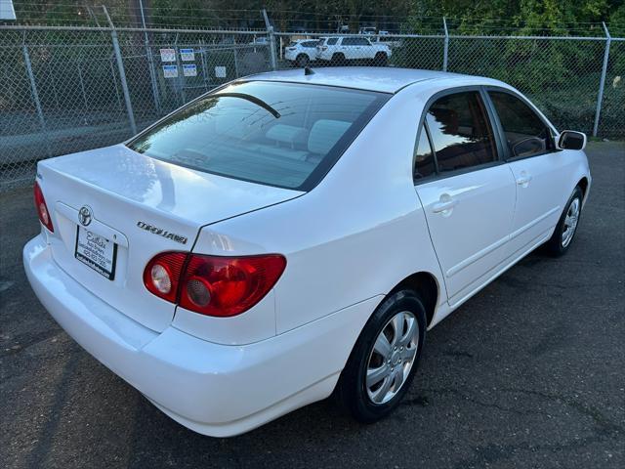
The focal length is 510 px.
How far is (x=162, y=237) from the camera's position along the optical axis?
1.89m

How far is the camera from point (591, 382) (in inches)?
113

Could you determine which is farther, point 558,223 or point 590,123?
point 590,123

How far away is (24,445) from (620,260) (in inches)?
181

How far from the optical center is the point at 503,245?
10.9ft

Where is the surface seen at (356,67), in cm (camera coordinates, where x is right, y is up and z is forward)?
(30, 111, 345)

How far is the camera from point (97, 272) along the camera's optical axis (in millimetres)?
2221

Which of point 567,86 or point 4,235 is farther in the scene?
point 567,86

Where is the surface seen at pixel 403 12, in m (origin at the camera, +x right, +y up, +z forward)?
(5.24, 12.75, 29.56)

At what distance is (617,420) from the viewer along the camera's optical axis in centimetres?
256

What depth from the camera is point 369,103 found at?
8.49ft

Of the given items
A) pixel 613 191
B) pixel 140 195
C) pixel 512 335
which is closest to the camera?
pixel 140 195

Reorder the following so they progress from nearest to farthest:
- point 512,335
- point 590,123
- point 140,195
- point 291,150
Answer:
point 140,195 → point 291,150 → point 512,335 → point 590,123

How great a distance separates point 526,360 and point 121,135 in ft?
28.4

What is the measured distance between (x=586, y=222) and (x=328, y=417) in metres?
4.27

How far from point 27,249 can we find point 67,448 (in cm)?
108

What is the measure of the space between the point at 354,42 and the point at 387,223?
1826 centimetres

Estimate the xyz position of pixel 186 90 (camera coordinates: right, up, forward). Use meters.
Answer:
(-3.12, 3.55, 12.69)

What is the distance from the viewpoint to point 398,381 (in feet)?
8.56

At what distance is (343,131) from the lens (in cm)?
245

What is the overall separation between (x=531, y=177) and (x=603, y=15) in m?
12.3

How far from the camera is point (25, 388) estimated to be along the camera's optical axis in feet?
9.12
